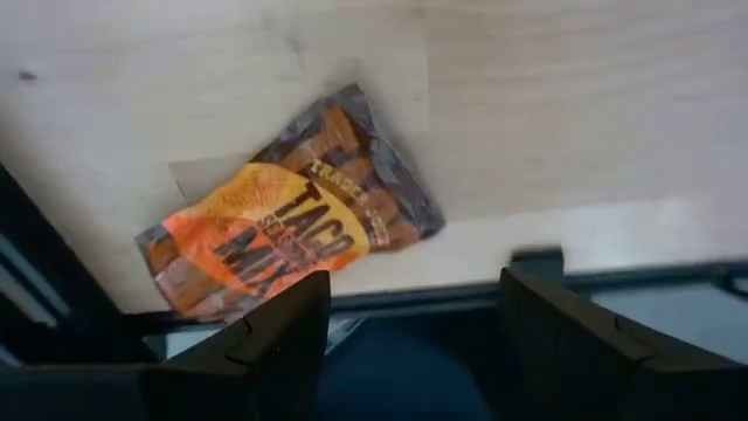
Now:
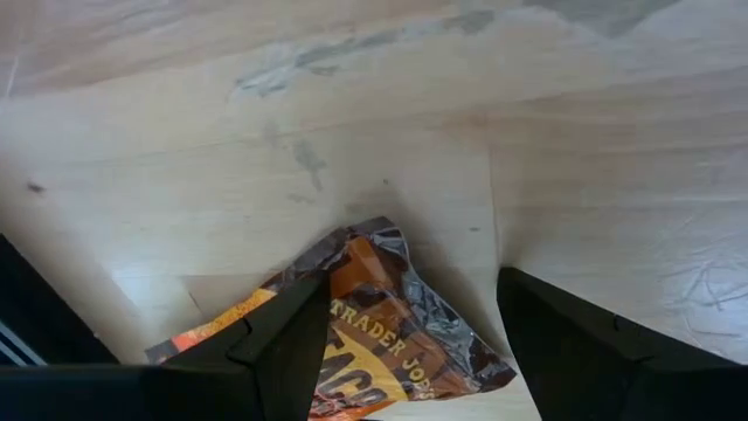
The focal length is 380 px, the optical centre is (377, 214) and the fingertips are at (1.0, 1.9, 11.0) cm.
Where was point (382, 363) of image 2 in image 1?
[351, 212]
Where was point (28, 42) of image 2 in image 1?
out of view
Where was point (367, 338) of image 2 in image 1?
[340, 191]
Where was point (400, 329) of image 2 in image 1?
[364, 184]
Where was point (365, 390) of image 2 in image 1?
[337, 237]
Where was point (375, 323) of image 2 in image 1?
[346, 178]
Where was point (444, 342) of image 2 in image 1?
[398, 194]
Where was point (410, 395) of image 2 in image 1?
[371, 241]
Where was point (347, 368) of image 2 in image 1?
[324, 218]
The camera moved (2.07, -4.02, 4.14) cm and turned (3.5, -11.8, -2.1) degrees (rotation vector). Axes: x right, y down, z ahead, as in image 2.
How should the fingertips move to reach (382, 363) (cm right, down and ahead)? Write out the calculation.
Same point in image 1: (351, 212)
Lens distortion: small
Without the rotation = (351, 212) rotated by (-3.5, 11.8, 2.1) degrees = (429, 236)
Shift in y = 236 - 363 = -127 px
Pixels from centre = 236 - 214 = 22 px
Depth = (focal length * move down - pixels from centre * move ahead) / shift = (380 * (-4.02) - 22 * 4.14) / (-127) = (-1527.6 - 91.08) / (-127) = -1618.68 / (-127) = 12.7 cm
Right of the camera = (x - centre x) * depth / focal length = (382 - 377) * 12.7 / 380 = 0.2 cm
Down from the camera = (y - centre y) * depth / focal length = (363 - 214) * 12.7 / 380 = 5.0 cm
Offset = (right, down, depth) - fingertips = (0.2, 5.0, 12.7) - (1.0, 1.9, 11.0) = (-0.8, 3.1, 1.7) cm
Between the fingers? no
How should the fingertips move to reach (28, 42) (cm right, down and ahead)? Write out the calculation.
Same point in image 1: out of view, so can't triangulate
Estimated depth ≈ 10.5 cm
Right of the camera = (x - centre x) * depth / focal length = (28 - 377) * 10.5 / 380 = -9.6 cm
Down from the camera = (y - centre y) * depth / focal length = (42 - 214) * 10.5 / 380 = -4.8 cm
Offset = (right, down, depth) - fingertips = (-9.6, -4.8, 10.5) - (1.0, 1.9, 11.0) = (-10.6, -6.7, -0.5) cm
Between the fingers? no
